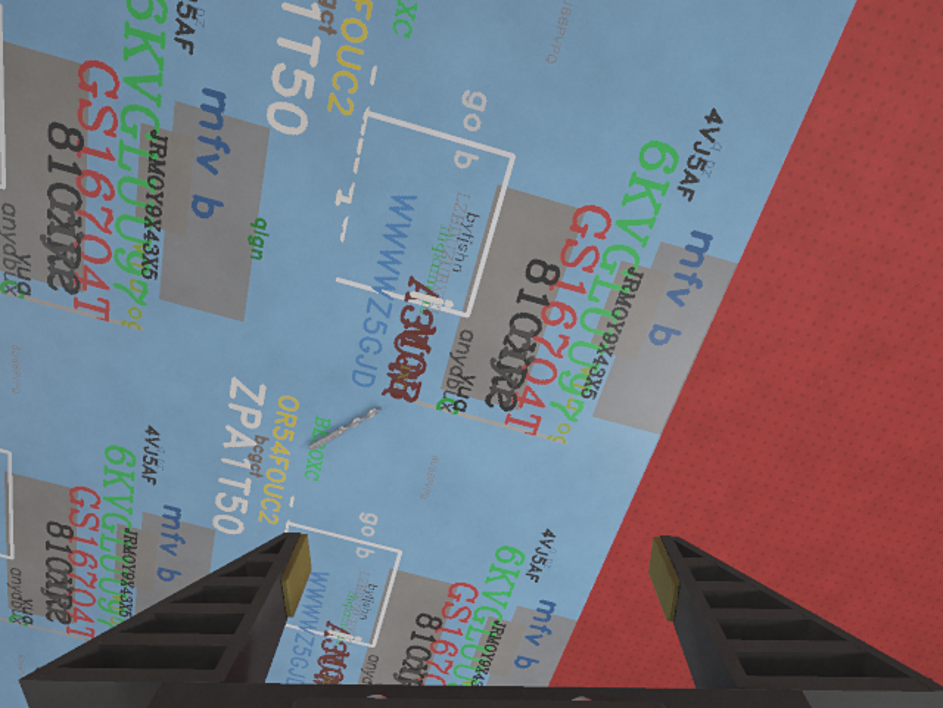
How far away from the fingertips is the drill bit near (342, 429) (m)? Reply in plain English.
The drill bit near (342, 429) is located 0.270m from the end effector's fingertips.
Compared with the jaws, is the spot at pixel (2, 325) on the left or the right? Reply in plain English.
Horizontally, the spot at pixel (2, 325) is offset from the gripper to the left.
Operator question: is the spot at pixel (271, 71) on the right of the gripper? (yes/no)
no
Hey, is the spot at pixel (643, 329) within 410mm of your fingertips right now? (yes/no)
yes
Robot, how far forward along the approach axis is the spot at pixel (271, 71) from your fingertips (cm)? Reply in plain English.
The forward offset of the spot at pixel (271, 71) from the gripper's fingertips along the gripper's axis is 23.9cm.
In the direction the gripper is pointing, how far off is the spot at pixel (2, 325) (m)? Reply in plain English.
Along the gripper's pointing direction, the spot at pixel (2, 325) lies ahead of the fingertips by 0.246m.
